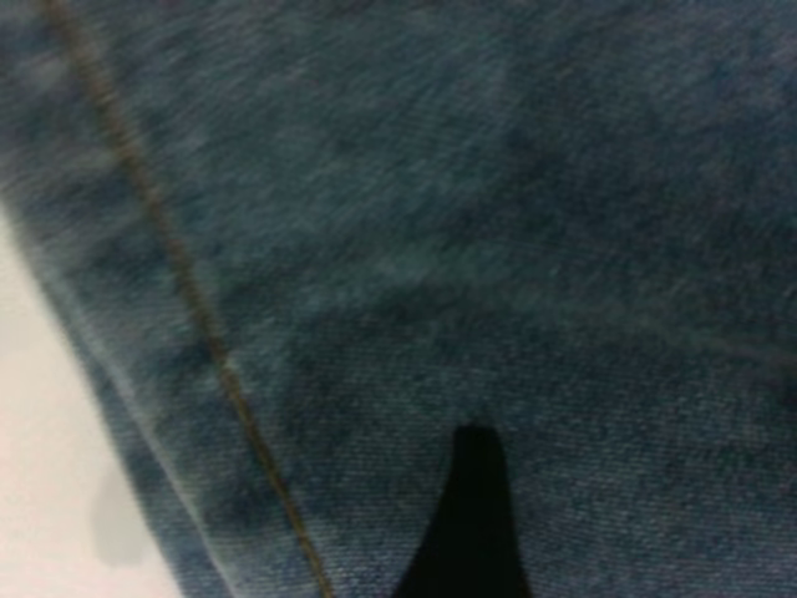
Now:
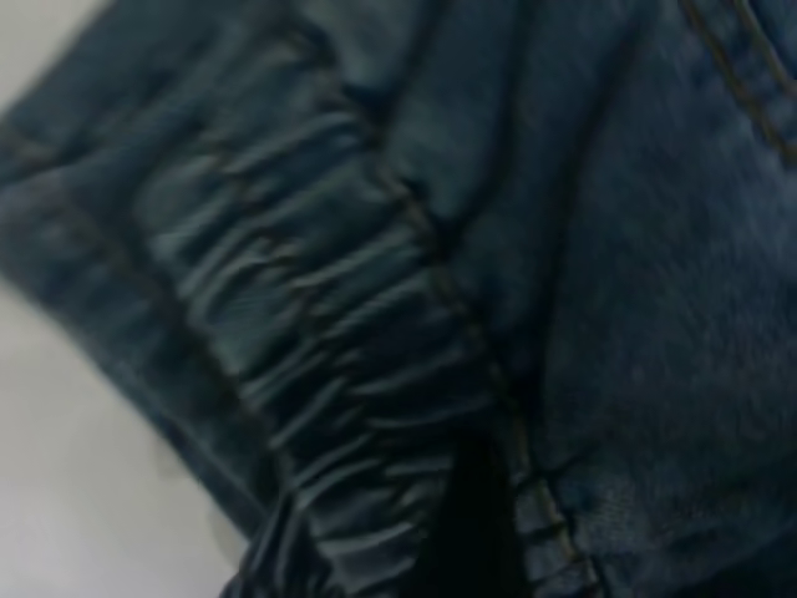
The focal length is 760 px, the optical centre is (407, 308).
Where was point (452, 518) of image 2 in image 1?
on the gripper
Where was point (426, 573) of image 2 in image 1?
on the gripper
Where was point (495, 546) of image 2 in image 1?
on the gripper
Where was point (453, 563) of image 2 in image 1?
on the gripper
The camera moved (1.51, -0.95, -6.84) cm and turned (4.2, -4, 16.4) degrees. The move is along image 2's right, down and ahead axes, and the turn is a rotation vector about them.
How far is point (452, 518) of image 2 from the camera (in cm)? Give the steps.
Same point in image 1: it moves with the camera, so can't triangulate
Depth by eye ≈ 9.8 cm
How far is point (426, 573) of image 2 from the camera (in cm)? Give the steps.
Same point in image 1: it moves with the camera, so can't triangulate
Depth by eye ≈ 8.6 cm
